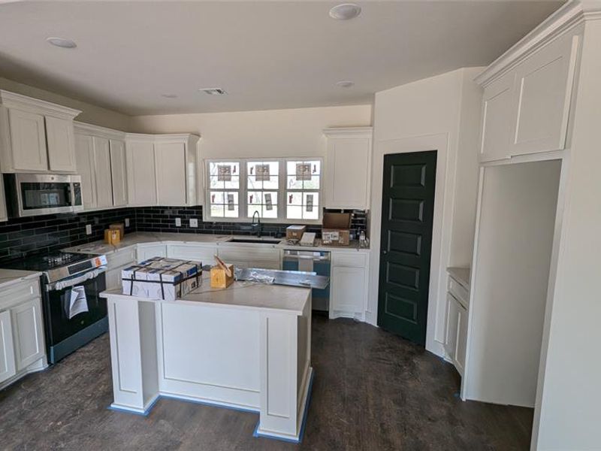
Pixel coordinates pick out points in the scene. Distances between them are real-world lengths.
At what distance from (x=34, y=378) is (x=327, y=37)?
11.9 ft

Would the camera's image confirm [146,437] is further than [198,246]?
No

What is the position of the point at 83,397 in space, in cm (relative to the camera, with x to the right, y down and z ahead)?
(-173, 136, 245)

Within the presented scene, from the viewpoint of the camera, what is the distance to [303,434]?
223cm

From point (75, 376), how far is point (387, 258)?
3271 mm

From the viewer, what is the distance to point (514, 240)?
2.51 metres

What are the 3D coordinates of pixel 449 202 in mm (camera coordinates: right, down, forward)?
(1373, -214, 3229)

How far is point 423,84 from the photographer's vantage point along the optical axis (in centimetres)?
331

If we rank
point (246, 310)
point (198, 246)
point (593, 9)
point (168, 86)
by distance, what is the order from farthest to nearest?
point (198, 246) → point (168, 86) → point (246, 310) → point (593, 9)

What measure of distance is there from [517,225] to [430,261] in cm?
100

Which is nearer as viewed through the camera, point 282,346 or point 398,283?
point 282,346

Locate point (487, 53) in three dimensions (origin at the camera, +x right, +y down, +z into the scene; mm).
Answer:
(1440, -1341, 2730)

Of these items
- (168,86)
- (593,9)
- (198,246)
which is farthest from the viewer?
(198,246)

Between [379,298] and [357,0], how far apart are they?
9.98 feet

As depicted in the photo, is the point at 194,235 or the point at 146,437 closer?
the point at 146,437

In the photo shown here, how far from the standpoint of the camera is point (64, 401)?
2.40 meters

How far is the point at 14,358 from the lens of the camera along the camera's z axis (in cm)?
247

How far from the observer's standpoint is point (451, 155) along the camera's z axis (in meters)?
3.19

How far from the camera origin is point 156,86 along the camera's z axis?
10.8ft

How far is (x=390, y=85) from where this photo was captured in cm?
349

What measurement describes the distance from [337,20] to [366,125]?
2402 millimetres

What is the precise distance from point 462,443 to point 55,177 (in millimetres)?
4017

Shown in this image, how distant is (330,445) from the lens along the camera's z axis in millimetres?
2153
